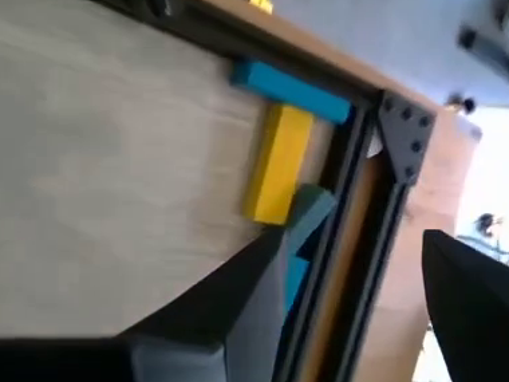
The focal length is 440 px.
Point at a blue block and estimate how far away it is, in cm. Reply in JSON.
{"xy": [292, 89], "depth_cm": 27.4}
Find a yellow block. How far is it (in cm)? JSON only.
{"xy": [276, 160], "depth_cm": 28.5}
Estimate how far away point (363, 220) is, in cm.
34.5
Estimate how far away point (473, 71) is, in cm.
166.4
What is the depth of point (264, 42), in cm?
26.5
